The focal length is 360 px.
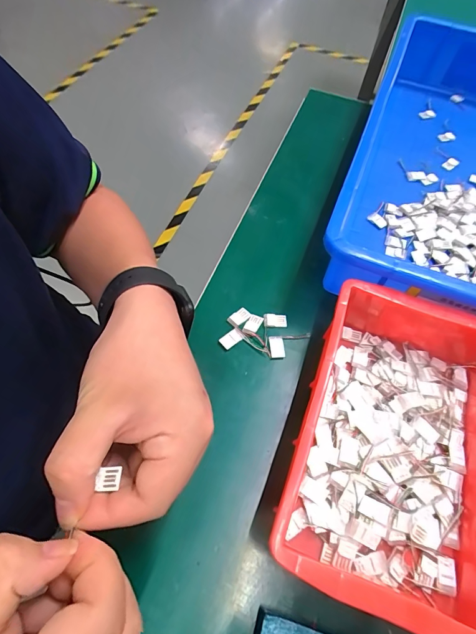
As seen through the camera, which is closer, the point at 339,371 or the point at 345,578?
the point at 345,578

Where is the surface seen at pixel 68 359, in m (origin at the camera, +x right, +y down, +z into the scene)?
(-0.155, 0.039, 0.327)

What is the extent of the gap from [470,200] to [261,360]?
287 mm

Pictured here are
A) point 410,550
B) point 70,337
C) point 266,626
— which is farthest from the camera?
point 70,337

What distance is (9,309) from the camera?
0.851 ft

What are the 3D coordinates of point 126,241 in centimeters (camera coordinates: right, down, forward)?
(-9.2, -6.2, 29.4)

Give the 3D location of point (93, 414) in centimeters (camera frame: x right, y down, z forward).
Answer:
(-7.2, 4.8, 17.7)

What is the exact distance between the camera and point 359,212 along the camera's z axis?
388mm

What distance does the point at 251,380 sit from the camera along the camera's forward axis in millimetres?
294

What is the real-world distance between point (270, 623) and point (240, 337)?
190mm

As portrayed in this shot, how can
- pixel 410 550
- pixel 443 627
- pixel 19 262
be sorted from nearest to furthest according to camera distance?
pixel 443 627 → pixel 410 550 → pixel 19 262

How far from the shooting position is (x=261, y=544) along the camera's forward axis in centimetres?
23.9

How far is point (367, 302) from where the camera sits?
1.014 ft

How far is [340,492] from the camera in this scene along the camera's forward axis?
0.799 feet

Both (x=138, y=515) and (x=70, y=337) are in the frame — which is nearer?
(x=138, y=515)

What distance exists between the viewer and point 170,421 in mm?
178

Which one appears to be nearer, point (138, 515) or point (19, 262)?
point (138, 515)

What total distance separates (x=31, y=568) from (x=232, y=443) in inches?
5.80

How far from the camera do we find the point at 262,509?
0.250 metres

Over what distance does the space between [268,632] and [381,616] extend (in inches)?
2.68

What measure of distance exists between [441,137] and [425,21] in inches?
4.96

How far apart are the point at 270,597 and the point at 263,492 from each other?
0.060 meters

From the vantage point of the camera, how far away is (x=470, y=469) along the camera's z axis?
0.251 metres
